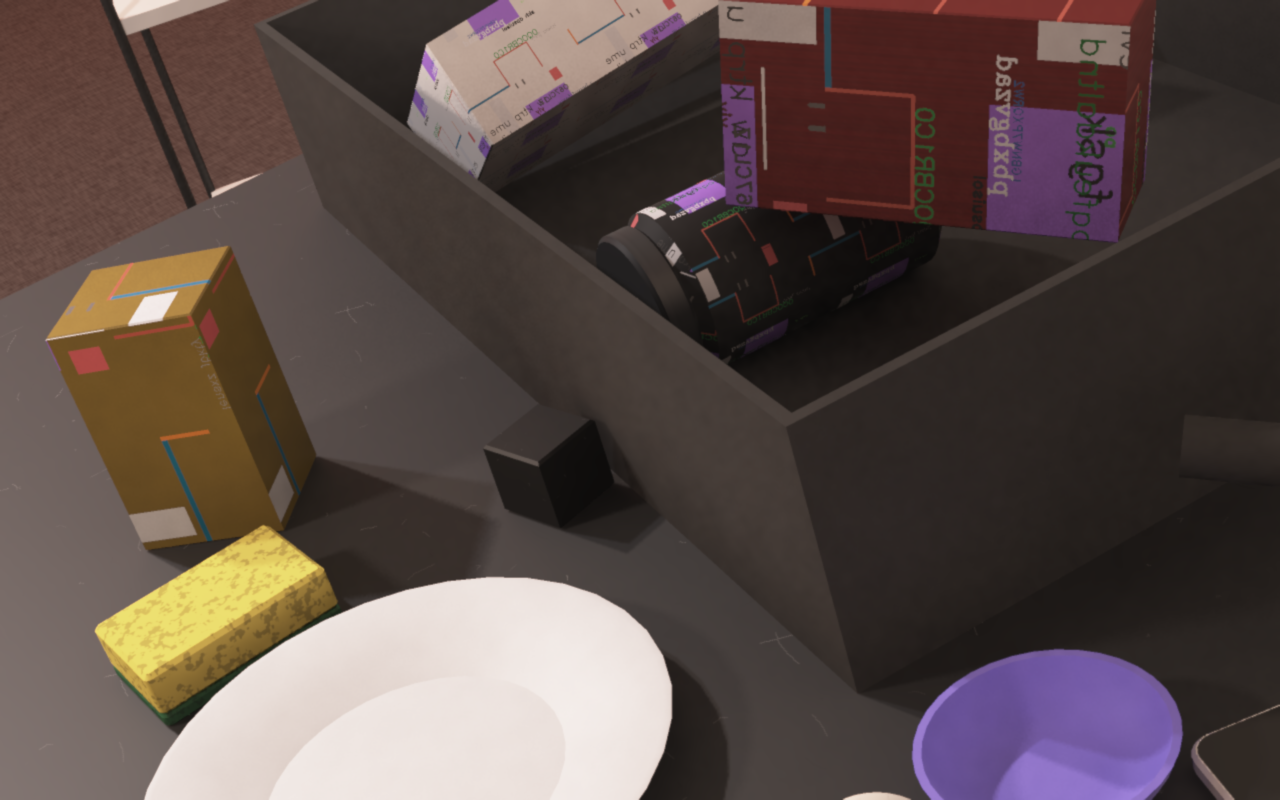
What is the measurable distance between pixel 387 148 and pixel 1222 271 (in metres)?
0.439

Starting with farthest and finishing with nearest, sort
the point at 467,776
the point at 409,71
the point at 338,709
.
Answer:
the point at 409,71 → the point at 338,709 → the point at 467,776

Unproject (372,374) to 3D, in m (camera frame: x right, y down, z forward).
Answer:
(-0.136, -0.013, 1.068)

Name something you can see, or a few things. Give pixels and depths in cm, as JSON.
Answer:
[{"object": "box", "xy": [184, 398], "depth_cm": 92.9}]

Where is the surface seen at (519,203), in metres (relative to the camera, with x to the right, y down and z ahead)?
(-0.068, -0.111, 1.185)

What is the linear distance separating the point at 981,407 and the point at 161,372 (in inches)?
14.80

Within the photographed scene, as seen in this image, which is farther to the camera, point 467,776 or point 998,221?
point 998,221

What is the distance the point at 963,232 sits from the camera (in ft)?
3.370

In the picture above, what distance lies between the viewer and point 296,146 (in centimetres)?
320.2

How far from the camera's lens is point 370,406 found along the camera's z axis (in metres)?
1.041

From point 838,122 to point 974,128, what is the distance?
0.189ft

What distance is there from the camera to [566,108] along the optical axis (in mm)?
1085

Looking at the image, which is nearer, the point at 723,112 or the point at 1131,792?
the point at 1131,792

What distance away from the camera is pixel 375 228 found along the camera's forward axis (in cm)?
115.2

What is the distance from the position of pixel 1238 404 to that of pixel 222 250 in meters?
0.447

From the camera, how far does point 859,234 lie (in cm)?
95.2

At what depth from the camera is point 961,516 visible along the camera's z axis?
29.92 inches

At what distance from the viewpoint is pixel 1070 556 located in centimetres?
79.3
